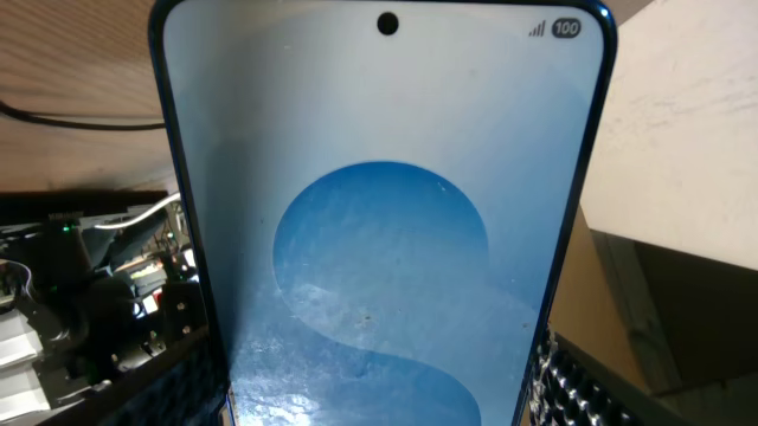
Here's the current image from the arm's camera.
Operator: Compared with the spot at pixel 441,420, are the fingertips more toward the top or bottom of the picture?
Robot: top
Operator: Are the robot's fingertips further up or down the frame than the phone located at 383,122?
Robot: down
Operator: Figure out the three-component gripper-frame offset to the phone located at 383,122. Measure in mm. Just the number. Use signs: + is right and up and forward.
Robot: 1, 56, -1
